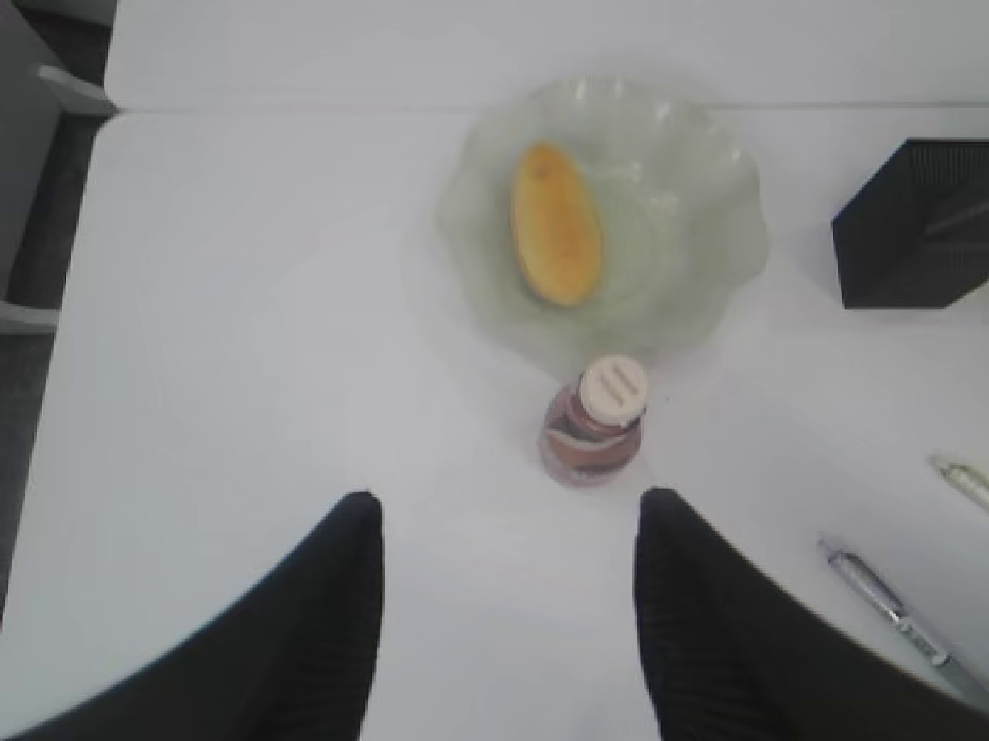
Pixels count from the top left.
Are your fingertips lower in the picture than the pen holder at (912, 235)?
Yes.
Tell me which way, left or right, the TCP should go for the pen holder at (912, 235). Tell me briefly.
Going by the photo, right.
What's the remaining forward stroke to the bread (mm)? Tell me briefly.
Estimated 388 millimeters.
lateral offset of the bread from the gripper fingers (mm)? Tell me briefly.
For the bread: 33 millimeters to the right.
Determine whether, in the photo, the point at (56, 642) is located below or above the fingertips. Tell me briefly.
In the photo, the point at (56, 642) is below the fingertips.
